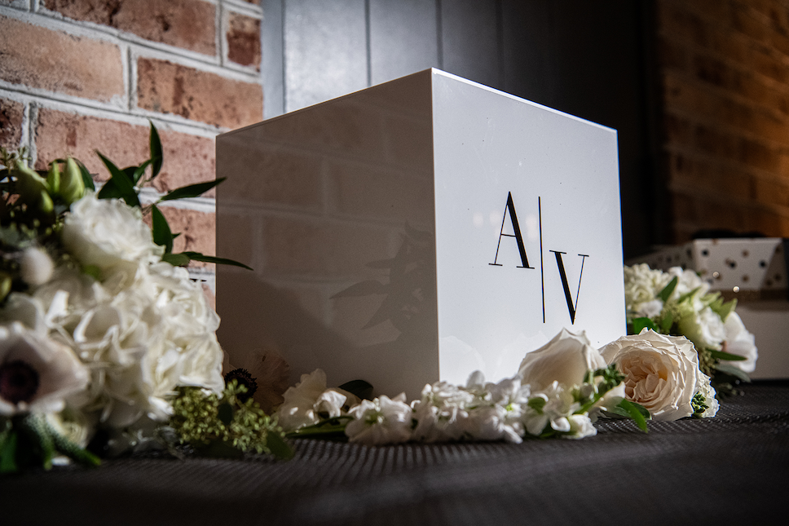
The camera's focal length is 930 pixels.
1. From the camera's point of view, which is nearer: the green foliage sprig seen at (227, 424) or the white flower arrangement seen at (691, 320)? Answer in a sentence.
Depth-wise, of the green foliage sprig seen at (227, 424) and the white flower arrangement seen at (691, 320), the nearer is the green foliage sprig.
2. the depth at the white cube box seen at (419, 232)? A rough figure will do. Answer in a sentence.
The white cube box seen at (419, 232) appears at a camera distance of 727mm.
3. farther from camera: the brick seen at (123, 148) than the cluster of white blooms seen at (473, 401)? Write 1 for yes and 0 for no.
1
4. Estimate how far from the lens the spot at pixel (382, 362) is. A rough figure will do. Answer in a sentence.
Seen from the camera, the spot at pixel (382, 362) lies at a depth of 749mm.
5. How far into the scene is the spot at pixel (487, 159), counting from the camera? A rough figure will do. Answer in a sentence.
The spot at pixel (487, 159) is at a depth of 766mm.
